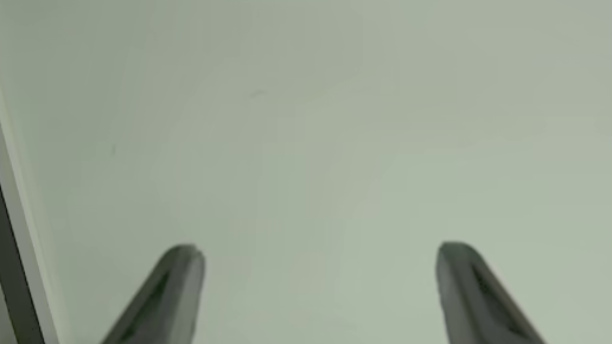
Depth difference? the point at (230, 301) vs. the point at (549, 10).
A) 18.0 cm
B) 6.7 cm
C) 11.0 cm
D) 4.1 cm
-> A
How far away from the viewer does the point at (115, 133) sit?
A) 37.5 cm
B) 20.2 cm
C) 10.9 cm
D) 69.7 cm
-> D
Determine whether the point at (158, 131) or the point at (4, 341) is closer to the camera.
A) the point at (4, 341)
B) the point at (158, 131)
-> B
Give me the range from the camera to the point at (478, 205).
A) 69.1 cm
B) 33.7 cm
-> A
